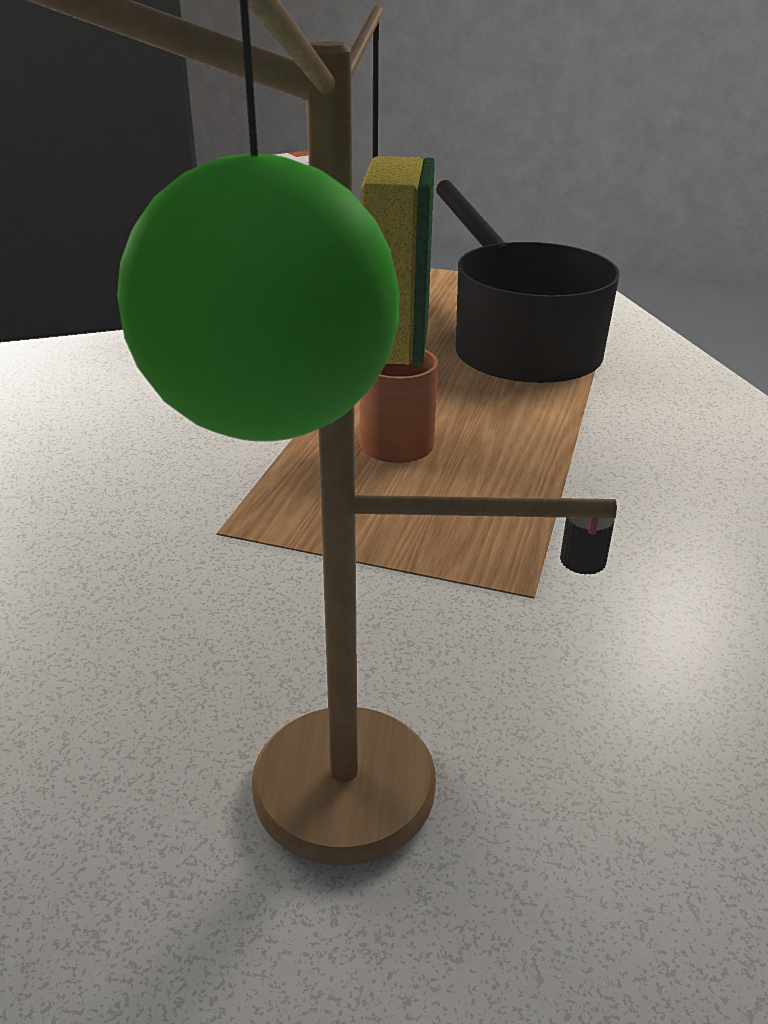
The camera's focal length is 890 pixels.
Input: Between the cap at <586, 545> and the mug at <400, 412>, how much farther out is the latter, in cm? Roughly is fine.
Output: 37 centimeters
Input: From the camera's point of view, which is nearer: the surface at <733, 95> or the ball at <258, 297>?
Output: the ball at <258, 297>
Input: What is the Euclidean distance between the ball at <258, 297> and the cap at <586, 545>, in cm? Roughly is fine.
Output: 25 centimeters
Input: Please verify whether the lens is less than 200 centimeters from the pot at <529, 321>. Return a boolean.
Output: true
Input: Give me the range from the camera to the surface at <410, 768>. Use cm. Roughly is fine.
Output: 50 centimeters
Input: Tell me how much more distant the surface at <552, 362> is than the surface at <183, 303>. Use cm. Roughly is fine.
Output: 73 centimeters
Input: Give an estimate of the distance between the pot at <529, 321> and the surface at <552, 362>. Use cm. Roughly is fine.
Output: 5 centimeters
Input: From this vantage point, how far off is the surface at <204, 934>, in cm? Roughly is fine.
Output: 43 centimeters
